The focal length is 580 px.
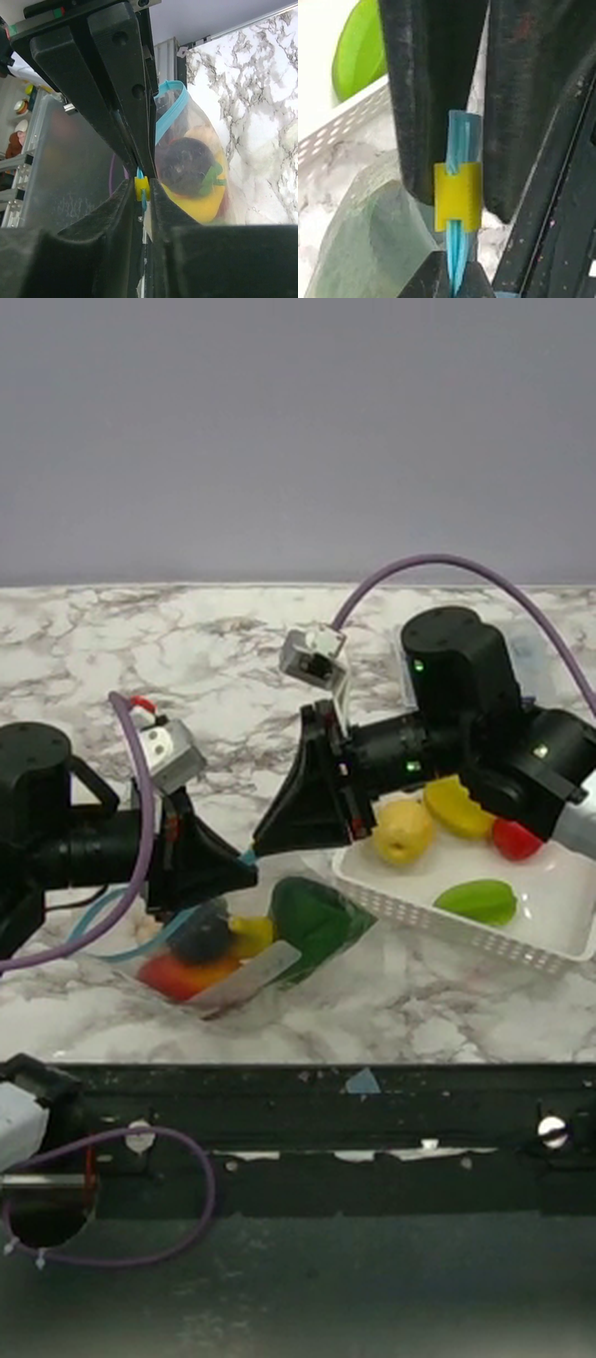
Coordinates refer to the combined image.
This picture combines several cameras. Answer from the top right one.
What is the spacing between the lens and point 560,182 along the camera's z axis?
20.34 inches

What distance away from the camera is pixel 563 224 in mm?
498

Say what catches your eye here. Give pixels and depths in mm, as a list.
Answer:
- yellow slider (458,193): 115 mm

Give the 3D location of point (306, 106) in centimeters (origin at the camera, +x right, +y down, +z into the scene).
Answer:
(-11.2, -3.3, 46.9)

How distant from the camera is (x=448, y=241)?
4.72 inches

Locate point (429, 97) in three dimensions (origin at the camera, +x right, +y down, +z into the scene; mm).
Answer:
(-3, -9, 108)

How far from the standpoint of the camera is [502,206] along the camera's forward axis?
111 mm

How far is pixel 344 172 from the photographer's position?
0.458 meters

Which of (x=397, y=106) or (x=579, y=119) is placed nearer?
(x=397, y=106)

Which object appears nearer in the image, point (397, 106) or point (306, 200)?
point (397, 106)

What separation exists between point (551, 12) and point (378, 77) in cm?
36.9

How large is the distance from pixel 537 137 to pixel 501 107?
1.5 centimetres

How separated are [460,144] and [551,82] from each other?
2.2 cm

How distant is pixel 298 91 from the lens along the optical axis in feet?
1.549

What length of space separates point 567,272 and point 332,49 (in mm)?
274

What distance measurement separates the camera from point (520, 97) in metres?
0.101

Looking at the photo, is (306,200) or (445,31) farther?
(306,200)

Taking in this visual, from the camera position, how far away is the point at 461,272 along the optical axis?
4.84 inches
